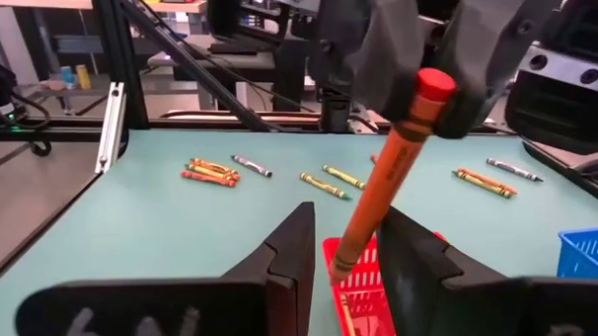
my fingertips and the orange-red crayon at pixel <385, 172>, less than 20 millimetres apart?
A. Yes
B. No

B.

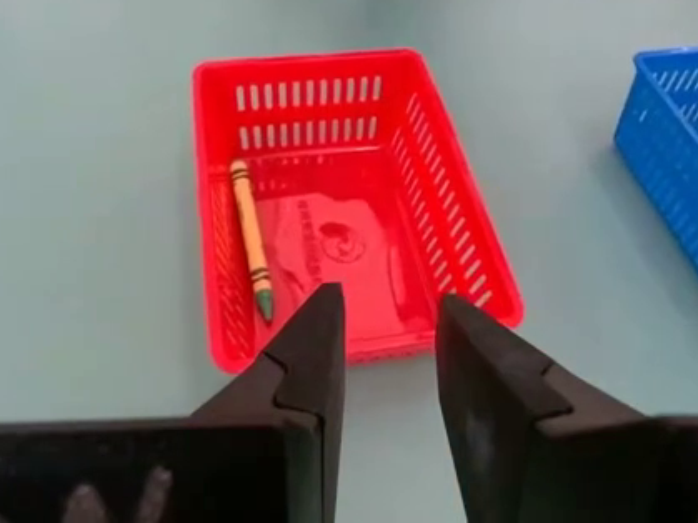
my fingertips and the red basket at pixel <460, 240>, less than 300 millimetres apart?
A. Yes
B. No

A.

